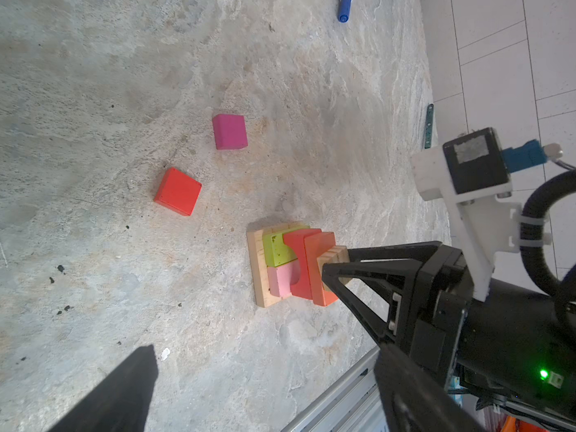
<question>If the jaws kept going straight ahead, would they pass within 0.9 inches of the magenta cube at [230, 131]? Yes or no?</question>
<answer>No.</answer>
<question>If we only count the gripper's forward direction, how far is the magenta cube at [230, 131] from the fingertips? [inches] Digits only.</question>
<answer>8.4</answer>
